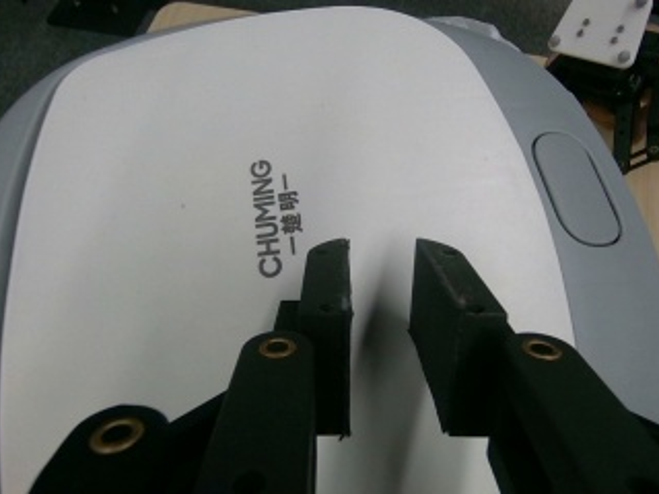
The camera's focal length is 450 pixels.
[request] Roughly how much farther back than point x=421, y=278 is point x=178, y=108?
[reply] 5.8 cm.
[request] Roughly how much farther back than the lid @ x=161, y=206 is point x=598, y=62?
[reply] 17.4 cm.
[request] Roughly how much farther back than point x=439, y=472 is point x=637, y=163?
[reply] 22.8 cm.
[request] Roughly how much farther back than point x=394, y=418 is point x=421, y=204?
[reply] 3.7 cm.
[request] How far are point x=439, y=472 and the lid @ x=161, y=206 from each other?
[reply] 10.4 cm.
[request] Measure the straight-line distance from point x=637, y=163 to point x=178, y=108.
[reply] 32.4 cm.
